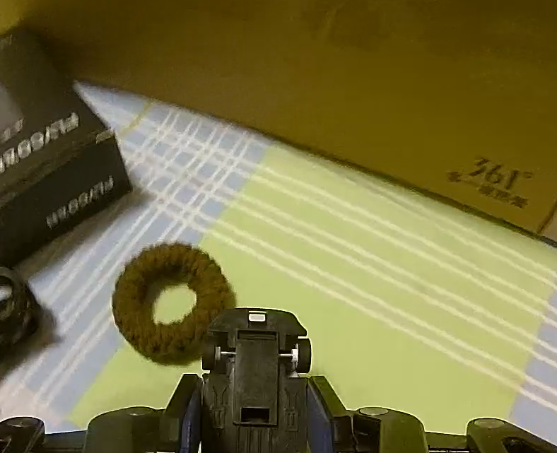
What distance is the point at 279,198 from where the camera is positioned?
239mm

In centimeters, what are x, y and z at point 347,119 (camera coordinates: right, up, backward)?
(2.9, 4.5, -22.0)

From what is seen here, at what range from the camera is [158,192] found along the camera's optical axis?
0.798 feet

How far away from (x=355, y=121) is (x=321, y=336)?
0.090 m

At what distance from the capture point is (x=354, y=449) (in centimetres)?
9.1

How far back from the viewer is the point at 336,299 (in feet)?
0.691

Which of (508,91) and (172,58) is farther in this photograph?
(172,58)

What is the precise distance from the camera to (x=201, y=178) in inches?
9.74

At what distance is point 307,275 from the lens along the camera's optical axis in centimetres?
21.7

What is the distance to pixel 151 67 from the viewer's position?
0.821 ft

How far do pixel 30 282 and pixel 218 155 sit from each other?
0.107 metres

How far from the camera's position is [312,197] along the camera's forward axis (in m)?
0.239

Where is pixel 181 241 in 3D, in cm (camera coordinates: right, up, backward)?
(-4.2, -0.6, -22.8)

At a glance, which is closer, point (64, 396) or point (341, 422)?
point (341, 422)

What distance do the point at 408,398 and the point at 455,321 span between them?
38 millimetres

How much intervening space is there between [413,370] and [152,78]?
186 mm

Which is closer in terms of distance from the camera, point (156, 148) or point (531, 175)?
point (531, 175)

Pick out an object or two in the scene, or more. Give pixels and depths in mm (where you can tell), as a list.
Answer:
- small black toy car (254, 410): 126 mm
- brown knitted hair ring (174, 310)
- open cardboard box (325, 56): 197 mm
- black FLYCO product box (17, 155): 202 mm
